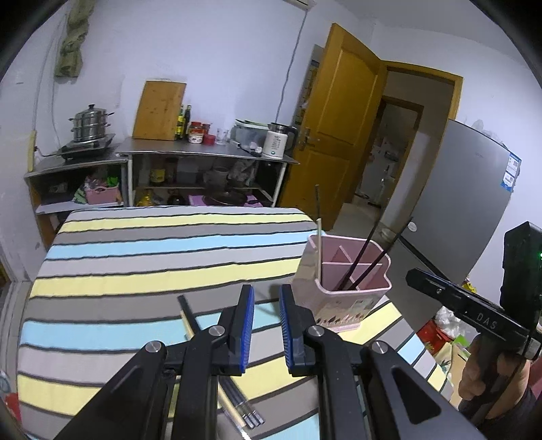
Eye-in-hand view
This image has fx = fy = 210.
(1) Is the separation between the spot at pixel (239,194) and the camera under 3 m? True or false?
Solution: true
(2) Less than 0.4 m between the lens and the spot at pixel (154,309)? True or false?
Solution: true
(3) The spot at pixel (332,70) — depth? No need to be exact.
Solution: roughly 1.1 m
